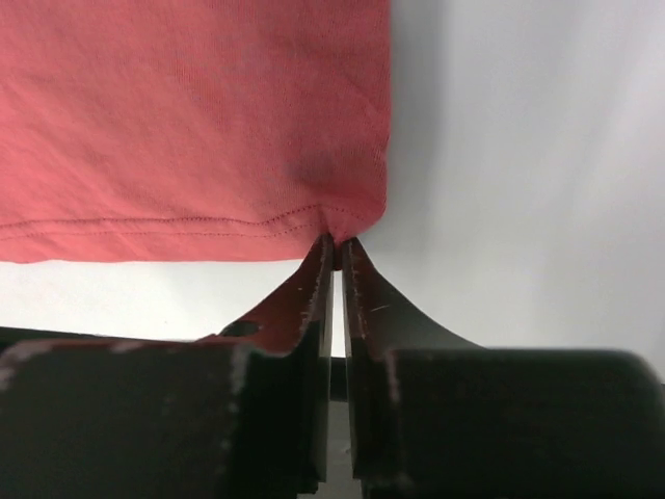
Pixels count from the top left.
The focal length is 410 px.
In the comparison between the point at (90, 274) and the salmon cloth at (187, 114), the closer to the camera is the salmon cloth at (187, 114).
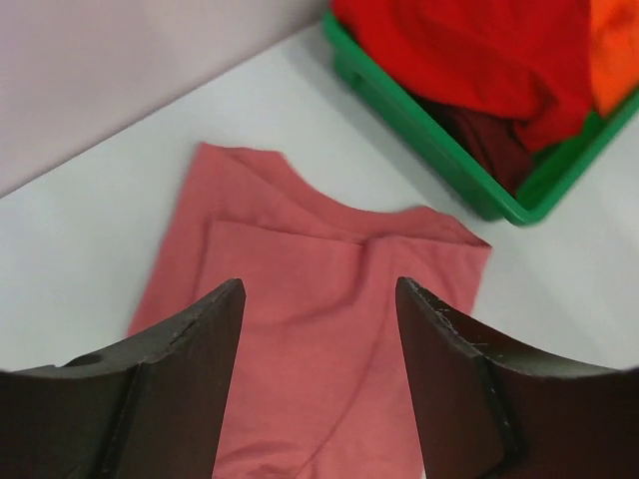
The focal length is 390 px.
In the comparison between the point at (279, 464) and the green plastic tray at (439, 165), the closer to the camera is the point at (279, 464).
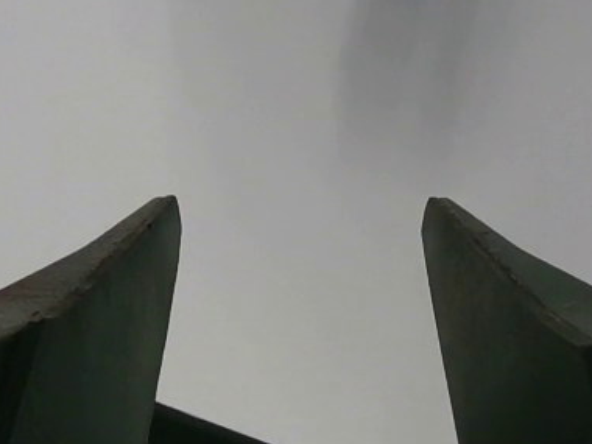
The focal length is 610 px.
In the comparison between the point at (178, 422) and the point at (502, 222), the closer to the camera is the point at (502, 222).
